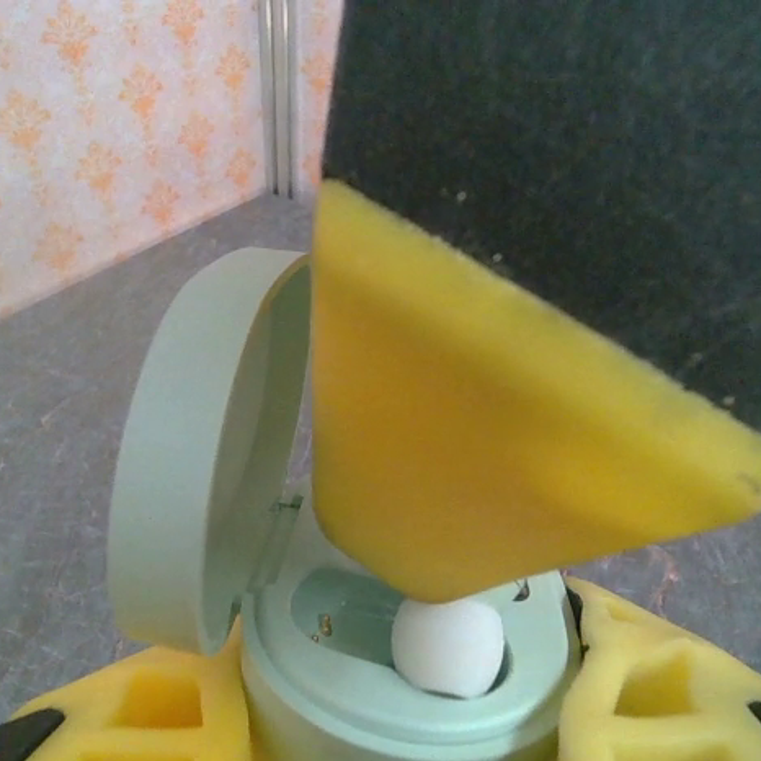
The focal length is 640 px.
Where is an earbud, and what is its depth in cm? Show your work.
Pixel: (448, 645)
Edges: (392, 648), (503, 648)
Apparent span = 503 - 392 = 111 px
Actual span ≈ 1.1 cm
Distance = focal length * actual span / apparent span = 640 * 1.1 / 111 = 6.3 cm
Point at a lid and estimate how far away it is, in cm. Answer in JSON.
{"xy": [213, 417], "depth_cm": 5.0}
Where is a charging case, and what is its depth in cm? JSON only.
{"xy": [317, 694], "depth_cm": 5.9}
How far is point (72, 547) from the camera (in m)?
0.423
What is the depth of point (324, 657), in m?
0.063
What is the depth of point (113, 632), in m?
0.380
